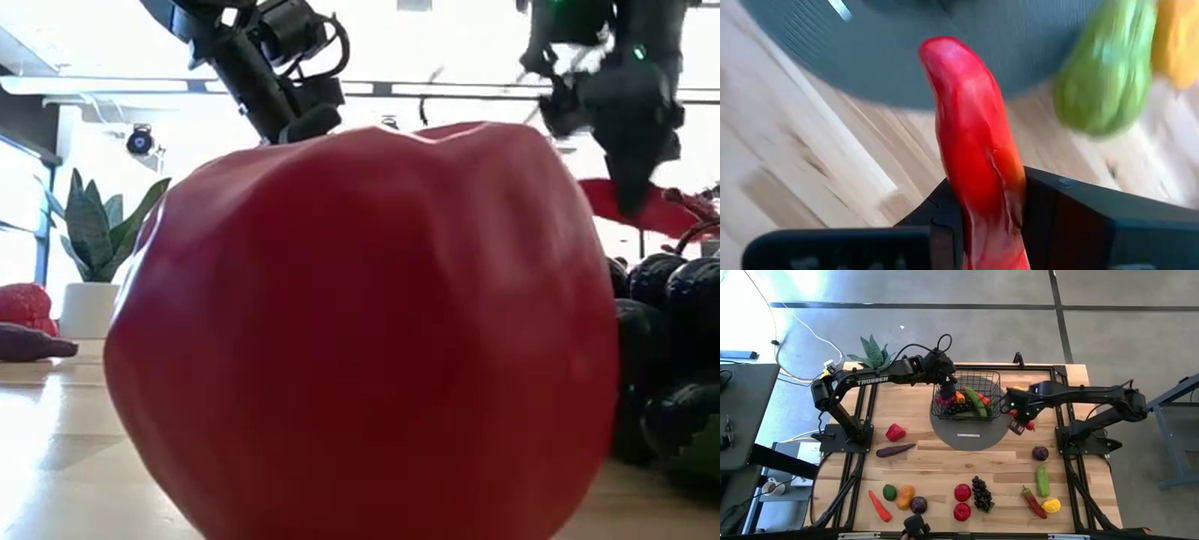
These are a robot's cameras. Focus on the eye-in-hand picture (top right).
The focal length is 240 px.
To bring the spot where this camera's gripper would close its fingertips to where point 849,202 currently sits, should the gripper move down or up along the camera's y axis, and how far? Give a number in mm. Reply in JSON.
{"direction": "down", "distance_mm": 51}

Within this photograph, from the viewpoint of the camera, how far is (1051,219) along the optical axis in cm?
5.9

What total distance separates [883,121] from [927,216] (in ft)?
0.621

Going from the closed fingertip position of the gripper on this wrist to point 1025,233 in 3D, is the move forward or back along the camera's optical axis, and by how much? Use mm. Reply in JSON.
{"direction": "back", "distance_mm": 29}

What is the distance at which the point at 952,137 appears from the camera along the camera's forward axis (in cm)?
7.4

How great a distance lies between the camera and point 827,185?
246mm

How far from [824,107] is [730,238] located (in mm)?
182

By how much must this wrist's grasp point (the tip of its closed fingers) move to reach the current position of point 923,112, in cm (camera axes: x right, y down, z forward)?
(-4.9, -4.1, 12.4)

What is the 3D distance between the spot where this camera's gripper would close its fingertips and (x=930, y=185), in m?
0.150

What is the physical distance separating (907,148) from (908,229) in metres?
0.211

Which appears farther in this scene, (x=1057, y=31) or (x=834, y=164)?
(x=834, y=164)

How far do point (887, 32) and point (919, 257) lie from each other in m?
0.221

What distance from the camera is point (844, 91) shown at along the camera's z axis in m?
0.226

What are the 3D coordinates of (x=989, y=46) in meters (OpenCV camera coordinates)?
(0.024, -0.081, 0.218)

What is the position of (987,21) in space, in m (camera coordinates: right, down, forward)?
(0.022, -0.101, 0.215)

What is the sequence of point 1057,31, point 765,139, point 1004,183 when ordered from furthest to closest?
point 765,139 → point 1057,31 → point 1004,183

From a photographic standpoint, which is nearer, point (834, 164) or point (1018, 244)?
point (1018, 244)

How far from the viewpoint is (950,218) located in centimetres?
6.0

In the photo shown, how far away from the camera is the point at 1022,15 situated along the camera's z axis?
21.3cm

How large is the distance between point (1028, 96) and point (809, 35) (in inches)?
8.12

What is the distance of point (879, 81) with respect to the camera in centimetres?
22.4

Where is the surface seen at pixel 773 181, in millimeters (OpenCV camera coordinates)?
(-193, 46, 245)

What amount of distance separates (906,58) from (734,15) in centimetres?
15.5

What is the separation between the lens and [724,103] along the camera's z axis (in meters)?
0.228

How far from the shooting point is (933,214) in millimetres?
62

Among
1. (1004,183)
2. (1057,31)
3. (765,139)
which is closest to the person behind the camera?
(1004,183)

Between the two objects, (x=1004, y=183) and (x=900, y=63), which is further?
(x=900, y=63)
